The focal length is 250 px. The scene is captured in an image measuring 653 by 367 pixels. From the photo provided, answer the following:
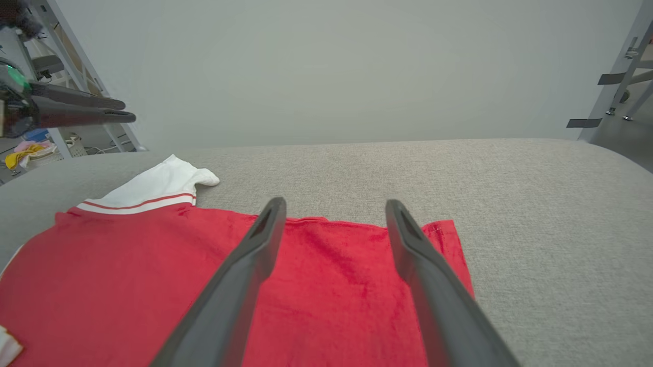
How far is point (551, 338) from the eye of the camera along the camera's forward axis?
15.0 centimetres

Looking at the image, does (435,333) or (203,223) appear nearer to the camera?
(435,333)

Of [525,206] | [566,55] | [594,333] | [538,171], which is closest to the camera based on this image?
[594,333]

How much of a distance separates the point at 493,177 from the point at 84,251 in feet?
1.48

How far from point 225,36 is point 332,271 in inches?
21.66

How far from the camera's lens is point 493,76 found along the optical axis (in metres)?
0.48

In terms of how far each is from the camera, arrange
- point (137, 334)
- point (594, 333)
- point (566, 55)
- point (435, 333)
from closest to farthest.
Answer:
point (435, 333) < point (594, 333) < point (137, 334) < point (566, 55)

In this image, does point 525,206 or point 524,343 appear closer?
point 524,343

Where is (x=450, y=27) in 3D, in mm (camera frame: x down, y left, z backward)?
(-286, -229, -447)

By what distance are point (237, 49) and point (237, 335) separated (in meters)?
0.60

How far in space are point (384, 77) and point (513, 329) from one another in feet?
1.59

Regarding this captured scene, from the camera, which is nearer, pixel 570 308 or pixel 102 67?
pixel 570 308

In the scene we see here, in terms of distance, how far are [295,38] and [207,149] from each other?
0.28 metres

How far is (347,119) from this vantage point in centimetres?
59.4

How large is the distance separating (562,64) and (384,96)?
33.4cm

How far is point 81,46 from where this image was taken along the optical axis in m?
0.60

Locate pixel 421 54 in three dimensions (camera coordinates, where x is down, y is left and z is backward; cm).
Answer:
(-25.3, -18.8, -48.2)

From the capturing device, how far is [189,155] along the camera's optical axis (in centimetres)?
42.0

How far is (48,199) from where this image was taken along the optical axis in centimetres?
35.4

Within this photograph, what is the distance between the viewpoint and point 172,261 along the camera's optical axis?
228mm

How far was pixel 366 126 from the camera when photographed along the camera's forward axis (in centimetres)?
59.7

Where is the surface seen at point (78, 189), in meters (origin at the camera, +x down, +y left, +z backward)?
(0.009, 0.372, -0.364)

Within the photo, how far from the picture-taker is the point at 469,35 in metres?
0.45
